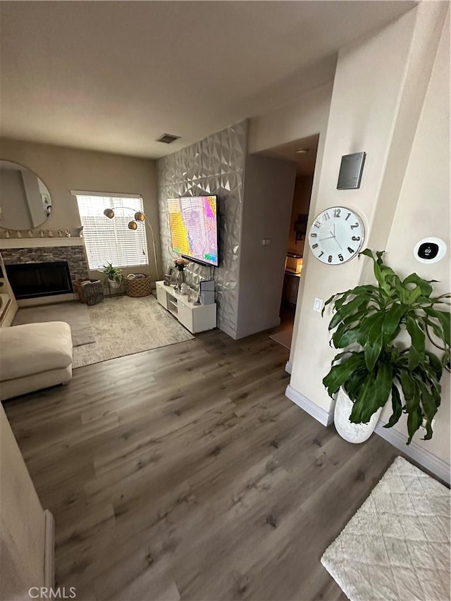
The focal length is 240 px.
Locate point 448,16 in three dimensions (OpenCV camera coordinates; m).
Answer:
(1.16, -1.48, 1.24)

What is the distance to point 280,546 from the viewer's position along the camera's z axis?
4.18ft

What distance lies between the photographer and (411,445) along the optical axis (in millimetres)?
1759

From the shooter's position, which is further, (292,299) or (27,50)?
(292,299)

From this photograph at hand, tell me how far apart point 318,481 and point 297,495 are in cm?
19

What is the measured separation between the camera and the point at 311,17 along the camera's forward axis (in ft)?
4.00

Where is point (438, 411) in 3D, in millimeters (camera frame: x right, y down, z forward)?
(1440, 747, 1608)

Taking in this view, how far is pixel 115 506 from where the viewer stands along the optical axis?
1431 millimetres

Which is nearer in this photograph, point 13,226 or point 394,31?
point 394,31

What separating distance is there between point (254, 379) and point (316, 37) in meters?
2.62

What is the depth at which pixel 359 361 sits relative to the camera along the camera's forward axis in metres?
1.57

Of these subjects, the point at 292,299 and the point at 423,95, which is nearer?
the point at 423,95

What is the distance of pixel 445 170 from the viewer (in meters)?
1.38

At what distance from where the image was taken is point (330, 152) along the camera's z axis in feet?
5.33

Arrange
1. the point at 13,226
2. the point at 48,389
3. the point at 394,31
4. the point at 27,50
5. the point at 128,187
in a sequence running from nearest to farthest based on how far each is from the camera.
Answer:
the point at 394,31 < the point at 27,50 < the point at 48,389 < the point at 13,226 < the point at 128,187

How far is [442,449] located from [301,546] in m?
1.16

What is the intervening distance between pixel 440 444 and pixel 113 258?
5.34m

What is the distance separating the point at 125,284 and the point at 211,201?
2840 millimetres

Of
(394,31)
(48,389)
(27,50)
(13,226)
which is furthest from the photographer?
(13,226)

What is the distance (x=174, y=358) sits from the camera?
2852mm

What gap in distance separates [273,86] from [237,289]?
1.95m

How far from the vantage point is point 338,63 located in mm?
1487

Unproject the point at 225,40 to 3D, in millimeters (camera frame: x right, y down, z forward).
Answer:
(-2, -1511, 1384)
